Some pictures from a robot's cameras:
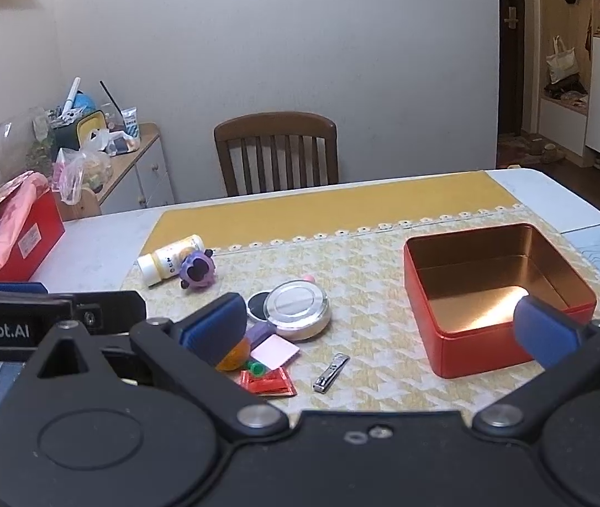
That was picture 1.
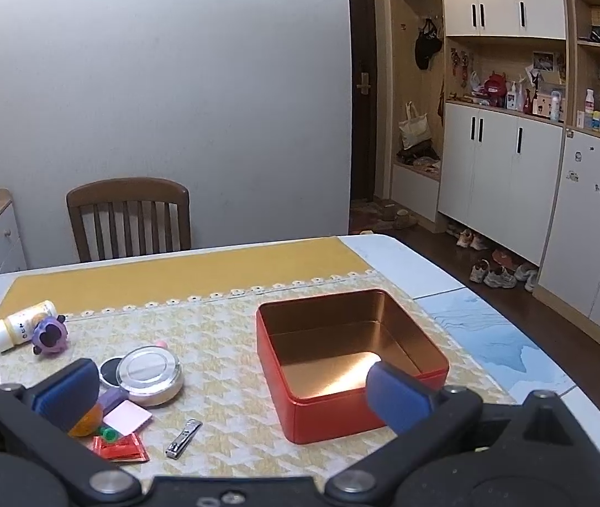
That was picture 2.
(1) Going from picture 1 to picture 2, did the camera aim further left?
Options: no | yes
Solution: no
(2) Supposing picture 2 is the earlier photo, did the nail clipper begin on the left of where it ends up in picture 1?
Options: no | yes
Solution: yes
